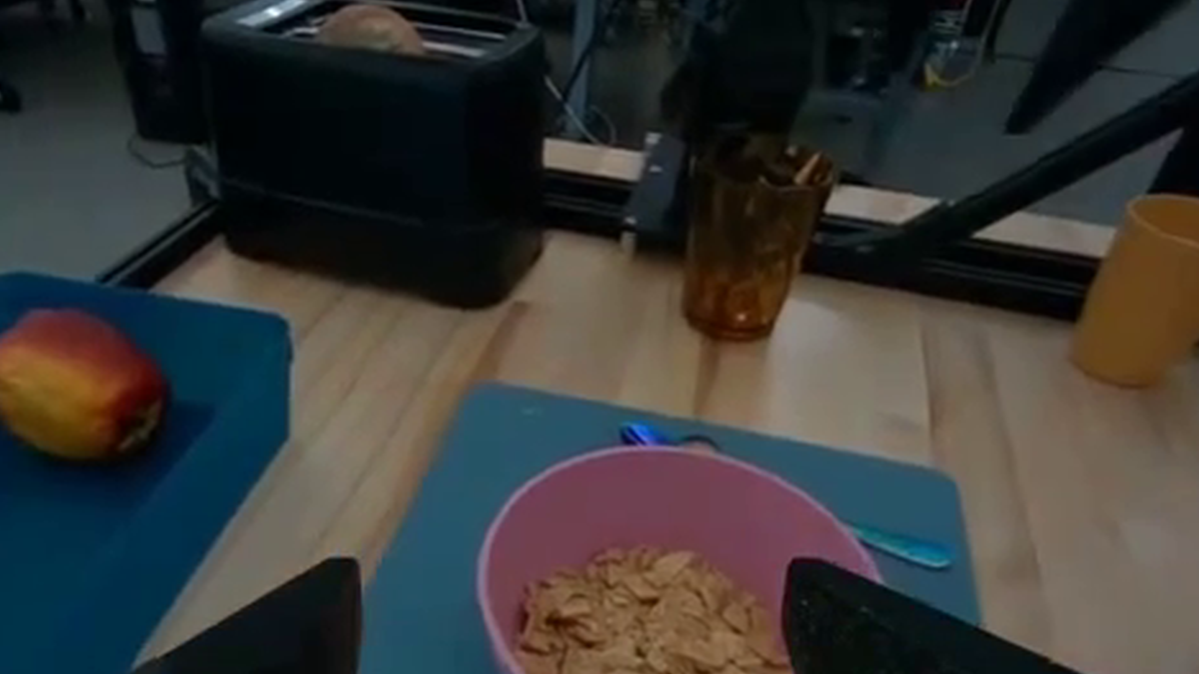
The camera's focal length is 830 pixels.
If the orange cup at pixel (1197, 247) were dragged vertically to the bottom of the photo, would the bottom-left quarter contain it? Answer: No
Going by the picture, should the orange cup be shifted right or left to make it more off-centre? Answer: Right
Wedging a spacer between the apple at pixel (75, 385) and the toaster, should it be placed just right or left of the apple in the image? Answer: Right
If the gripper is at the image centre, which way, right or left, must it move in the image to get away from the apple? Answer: Right
